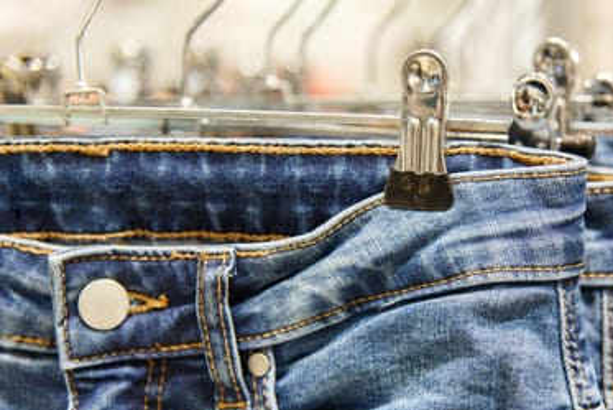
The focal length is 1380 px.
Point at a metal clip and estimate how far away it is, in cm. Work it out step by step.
Pixel: (421, 137)
Endpoints: (418, 209), (426, 50)
Size in the image = √((426 − 418)² + (209 − 50)²) = 159 px
Real size ≈ 5.2 cm
Distance = focal length × real size ÷ size in the image = 1380 × 5.2 ÷ 159 = 45.1 cm
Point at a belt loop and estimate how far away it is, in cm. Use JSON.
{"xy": [221, 333], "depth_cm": 46.1}
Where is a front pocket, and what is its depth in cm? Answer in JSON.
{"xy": [424, 394], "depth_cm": 45.3}
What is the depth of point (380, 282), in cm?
45.8
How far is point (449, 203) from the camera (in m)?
0.449
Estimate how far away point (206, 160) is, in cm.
47.4
